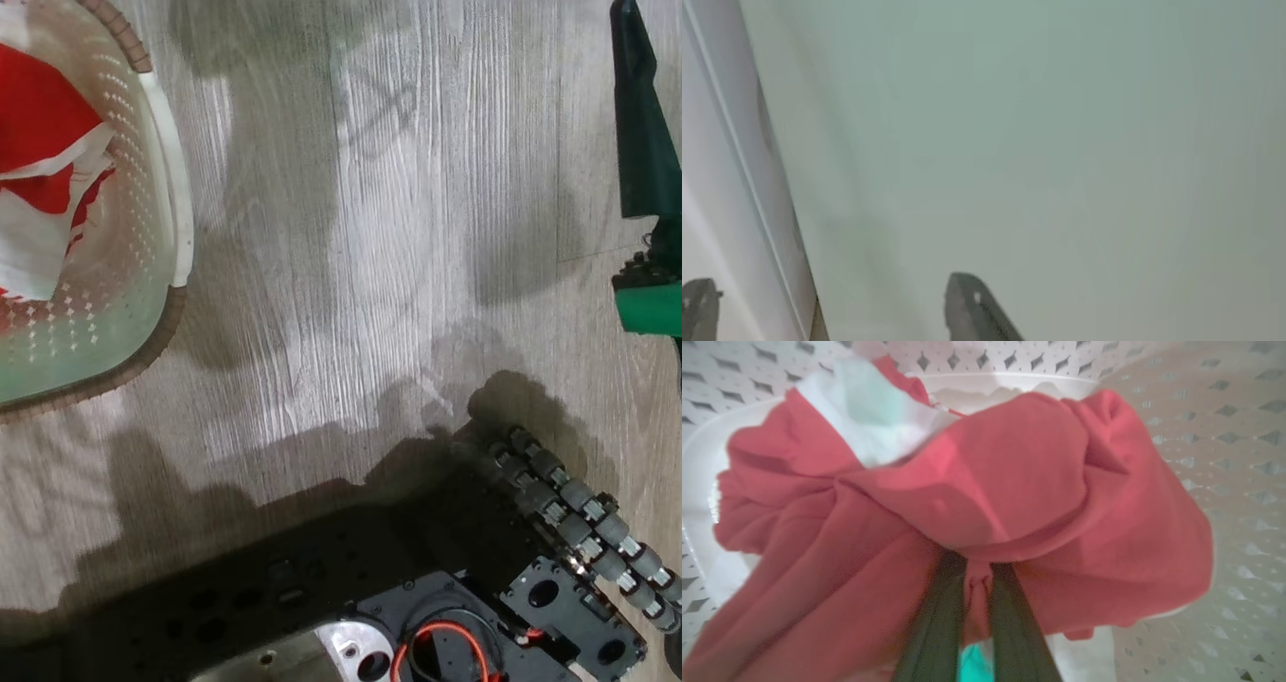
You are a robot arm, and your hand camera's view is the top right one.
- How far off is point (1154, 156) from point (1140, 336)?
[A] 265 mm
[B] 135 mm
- [B] 135 mm
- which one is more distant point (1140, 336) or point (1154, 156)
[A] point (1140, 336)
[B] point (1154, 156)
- [A] point (1140, 336)
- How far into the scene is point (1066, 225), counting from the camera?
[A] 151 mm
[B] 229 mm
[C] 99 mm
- [B] 229 mm
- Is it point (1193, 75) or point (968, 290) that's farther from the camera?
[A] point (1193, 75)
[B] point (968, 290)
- [A] point (1193, 75)
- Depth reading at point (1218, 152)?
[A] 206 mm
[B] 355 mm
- [A] 206 mm
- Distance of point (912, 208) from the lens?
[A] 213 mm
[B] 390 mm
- [A] 213 mm
